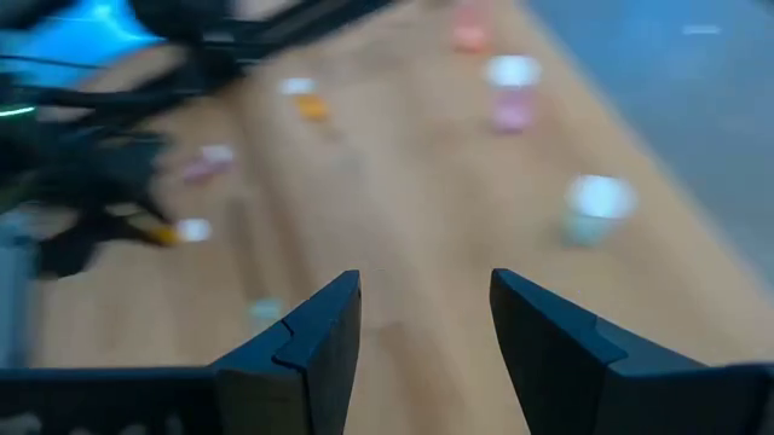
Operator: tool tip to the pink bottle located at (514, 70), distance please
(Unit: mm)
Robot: 208 millimetres
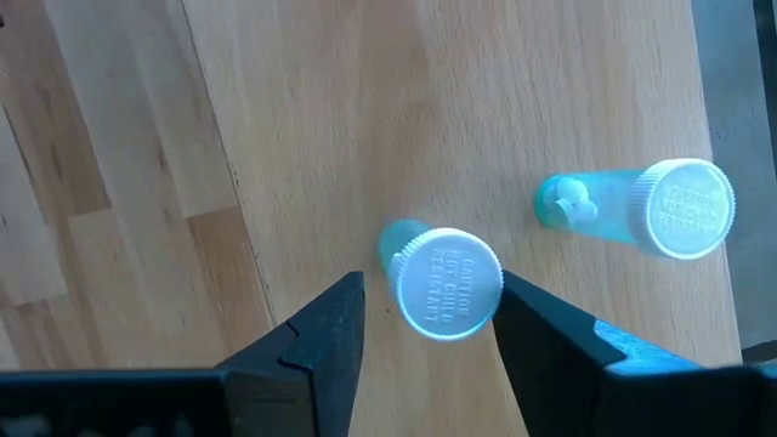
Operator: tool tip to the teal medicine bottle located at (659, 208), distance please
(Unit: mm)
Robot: 61 millimetres
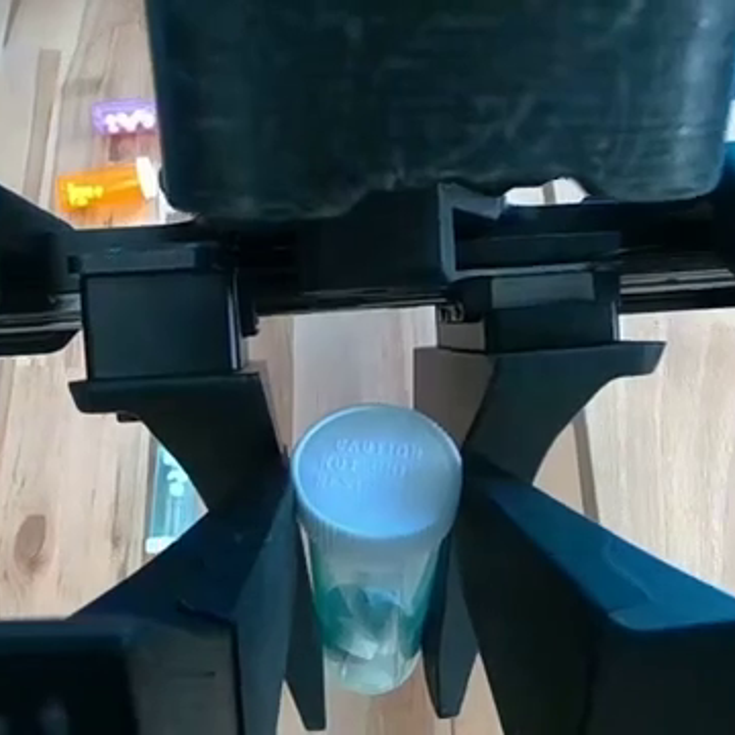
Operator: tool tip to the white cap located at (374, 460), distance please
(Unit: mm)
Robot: 13 millimetres
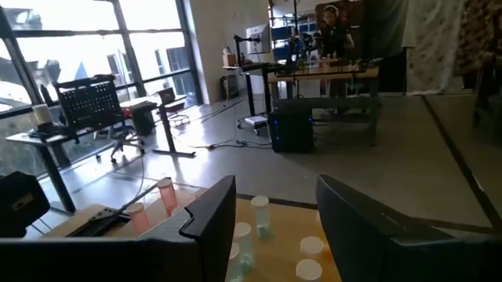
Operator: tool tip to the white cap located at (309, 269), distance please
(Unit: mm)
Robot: 200 millimetres
